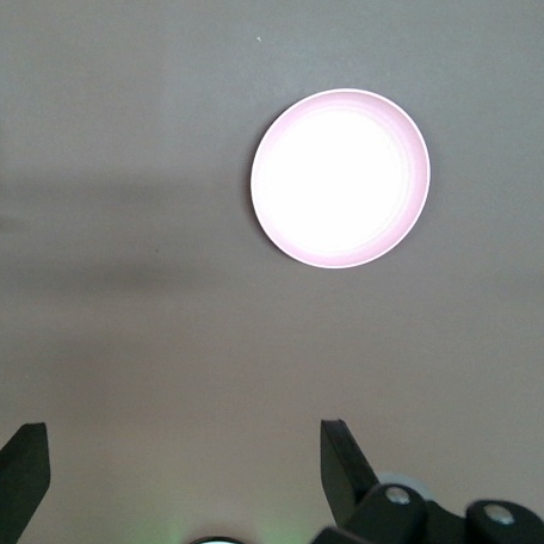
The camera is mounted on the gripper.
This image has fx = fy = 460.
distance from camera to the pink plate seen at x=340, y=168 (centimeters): 52.3
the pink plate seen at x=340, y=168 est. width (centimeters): 19.9
